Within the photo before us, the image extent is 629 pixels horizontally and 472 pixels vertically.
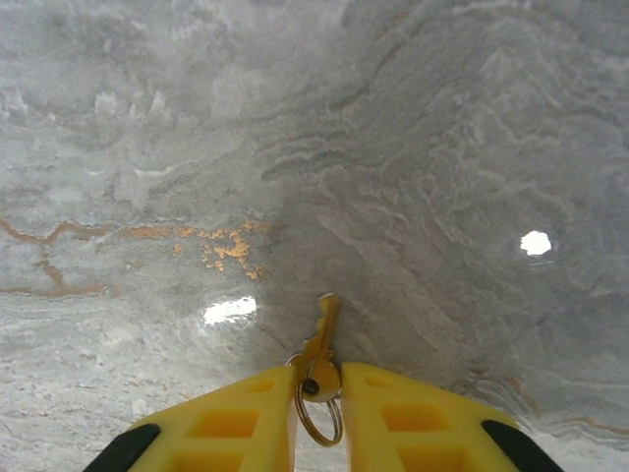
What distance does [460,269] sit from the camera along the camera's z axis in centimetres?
7.7

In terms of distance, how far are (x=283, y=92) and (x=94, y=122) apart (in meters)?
0.041

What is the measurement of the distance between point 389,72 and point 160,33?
4.3 cm

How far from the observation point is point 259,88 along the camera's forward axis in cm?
7.1

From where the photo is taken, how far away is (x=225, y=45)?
2.72 inches

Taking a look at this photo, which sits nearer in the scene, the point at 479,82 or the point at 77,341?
the point at 479,82

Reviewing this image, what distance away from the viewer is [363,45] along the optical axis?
6.5 cm

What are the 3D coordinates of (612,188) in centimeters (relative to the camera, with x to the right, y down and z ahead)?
(5.2, -0.8, 6.7)

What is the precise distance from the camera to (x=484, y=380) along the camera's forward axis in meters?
0.086

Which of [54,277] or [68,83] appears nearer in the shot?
[68,83]

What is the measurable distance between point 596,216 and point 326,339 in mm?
59

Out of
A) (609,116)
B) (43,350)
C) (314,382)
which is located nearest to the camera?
(609,116)

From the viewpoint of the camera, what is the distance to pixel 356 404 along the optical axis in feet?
0.234

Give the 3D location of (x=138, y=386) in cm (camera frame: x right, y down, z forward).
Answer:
(-5.0, 4.2, 10.7)

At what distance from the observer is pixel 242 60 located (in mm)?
70

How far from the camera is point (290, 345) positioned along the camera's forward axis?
92 mm

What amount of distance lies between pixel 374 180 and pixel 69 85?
0.065m
